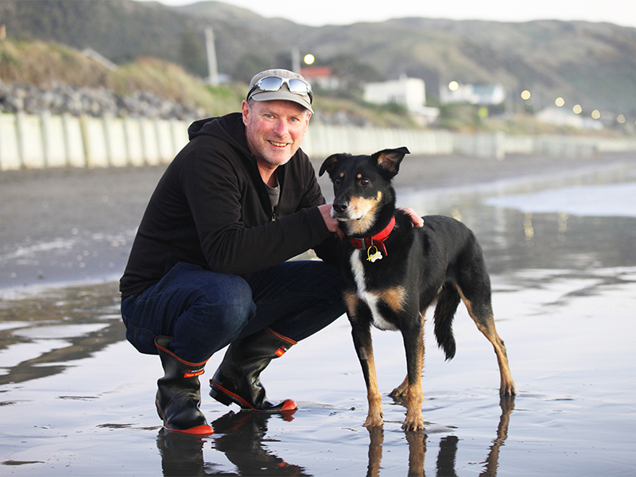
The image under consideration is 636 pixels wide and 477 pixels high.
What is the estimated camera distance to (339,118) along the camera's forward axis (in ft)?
123

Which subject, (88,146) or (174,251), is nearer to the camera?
(174,251)

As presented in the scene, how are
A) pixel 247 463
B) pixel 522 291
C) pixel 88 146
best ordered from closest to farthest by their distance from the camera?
pixel 247 463 → pixel 522 291 → pixel 88 146

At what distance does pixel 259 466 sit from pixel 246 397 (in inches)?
32.2

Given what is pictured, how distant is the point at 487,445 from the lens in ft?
10.5

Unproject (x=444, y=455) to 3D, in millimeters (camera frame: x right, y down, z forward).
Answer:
(547, 944, 3109)

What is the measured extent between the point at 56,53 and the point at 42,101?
490 cm

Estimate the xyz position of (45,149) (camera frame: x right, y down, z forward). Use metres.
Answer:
(-5.45, -1.78, 14.34)

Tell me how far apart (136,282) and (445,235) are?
1753 mm

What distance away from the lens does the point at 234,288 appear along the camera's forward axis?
3.56 metres

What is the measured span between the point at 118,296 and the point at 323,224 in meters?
3.52

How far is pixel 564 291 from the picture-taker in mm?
6543

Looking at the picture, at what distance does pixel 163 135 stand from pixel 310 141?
30.9ft

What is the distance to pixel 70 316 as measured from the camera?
18.9 feet

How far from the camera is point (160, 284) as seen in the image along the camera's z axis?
3.67 m

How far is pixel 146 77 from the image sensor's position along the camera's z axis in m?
24.0

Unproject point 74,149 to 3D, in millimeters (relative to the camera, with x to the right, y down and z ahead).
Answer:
(-5162, -1878, 15172)

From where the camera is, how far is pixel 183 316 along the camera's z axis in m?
3.50

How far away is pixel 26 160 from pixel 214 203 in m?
11.6

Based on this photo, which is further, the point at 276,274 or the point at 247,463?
the point at 276,274

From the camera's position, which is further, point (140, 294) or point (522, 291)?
point (522, 291)

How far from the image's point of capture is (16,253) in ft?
26.7

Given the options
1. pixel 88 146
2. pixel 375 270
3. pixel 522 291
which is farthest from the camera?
pixel 88 146
